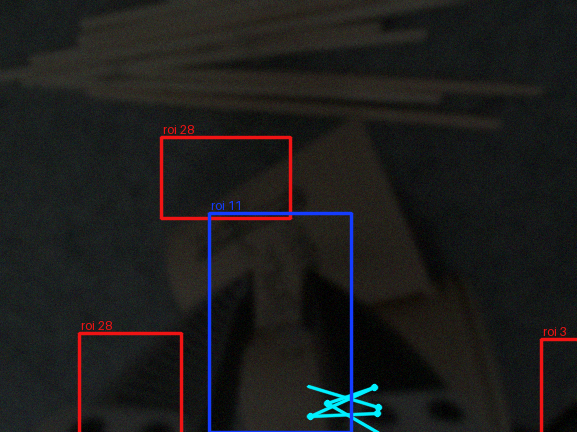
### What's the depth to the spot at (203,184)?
202 mm

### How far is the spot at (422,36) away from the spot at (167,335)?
159 mm

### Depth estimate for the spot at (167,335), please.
99 mm

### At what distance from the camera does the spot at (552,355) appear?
188 mm

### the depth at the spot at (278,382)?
163 mm

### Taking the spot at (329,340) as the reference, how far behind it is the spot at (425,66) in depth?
85 mm

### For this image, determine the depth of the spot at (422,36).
177 mm

